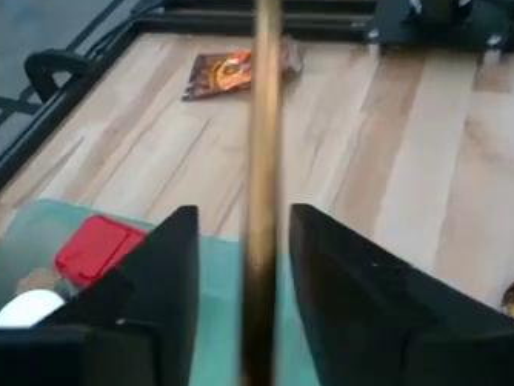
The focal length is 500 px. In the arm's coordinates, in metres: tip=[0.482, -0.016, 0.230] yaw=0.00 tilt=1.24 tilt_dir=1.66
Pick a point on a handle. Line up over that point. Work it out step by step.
Handle: pixel (259, 183)
Where the gripper would land: (250, 228)
Error right in the picture ~ 0.004 m
Error up in the picture ~ -0.002 m
Picture right, in the arm's axes = (cos(yaw), sin(yaw)) = (cos(0.00), sin(0.00)) = (1.000, 0.000)
Picture up, in the arm's axes = (-sin(yaw), cos(yaw)) = (0.000, 1.000)
Move = error right * picture right + error up * picture up = 0.004 * (1.000, 0.000) + (-0.002) * (0.000, 1.000) = (0.004, -0.002) m
Goal = tip + move = (0.482, -0.016) + (0.004, -0.002) = (0.486, -0.018) m
Length of the move = sqrt(0.004**2 + (-0.002)**2) = 0.004 m
Lined up to begin with (within 0.02 m)? 0.004 < 0.02, so yes
